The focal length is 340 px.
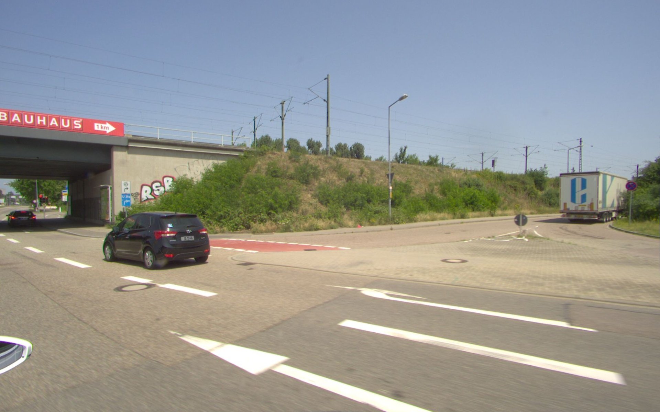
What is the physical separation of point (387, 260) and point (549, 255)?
5.64 m

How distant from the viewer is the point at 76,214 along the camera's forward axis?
42909mm

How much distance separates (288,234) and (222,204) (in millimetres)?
5427

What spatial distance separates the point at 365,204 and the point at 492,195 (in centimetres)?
2026

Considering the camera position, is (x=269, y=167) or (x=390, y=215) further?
(x=269, y=167)

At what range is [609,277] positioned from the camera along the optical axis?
7896 millimetres

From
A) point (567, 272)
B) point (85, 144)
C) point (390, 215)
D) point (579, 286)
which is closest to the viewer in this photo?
point (579, 286)

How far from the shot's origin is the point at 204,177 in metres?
25.2

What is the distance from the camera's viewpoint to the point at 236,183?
25.0 metres

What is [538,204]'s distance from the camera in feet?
149

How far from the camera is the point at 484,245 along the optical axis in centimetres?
1421

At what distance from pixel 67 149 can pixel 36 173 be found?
638 inches

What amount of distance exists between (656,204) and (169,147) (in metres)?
37.2

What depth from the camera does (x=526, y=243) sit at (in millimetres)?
14977

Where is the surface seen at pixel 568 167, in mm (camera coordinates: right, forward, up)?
(32318, 45775, 5844)

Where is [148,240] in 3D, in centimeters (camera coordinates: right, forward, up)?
(-506, 940, -77)

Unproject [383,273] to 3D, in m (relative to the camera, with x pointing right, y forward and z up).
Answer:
(1.35, 8.66, -1.51)

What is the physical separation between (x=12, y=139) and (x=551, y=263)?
32849 millimetres

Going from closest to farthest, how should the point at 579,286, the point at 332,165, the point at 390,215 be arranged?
the point at 579,286 → the point at 390,215 → the point at 332,165

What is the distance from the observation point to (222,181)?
81.7ft

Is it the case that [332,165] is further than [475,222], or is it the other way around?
[332,165]

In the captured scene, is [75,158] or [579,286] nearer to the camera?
[579,286]

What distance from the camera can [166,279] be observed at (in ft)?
26.5
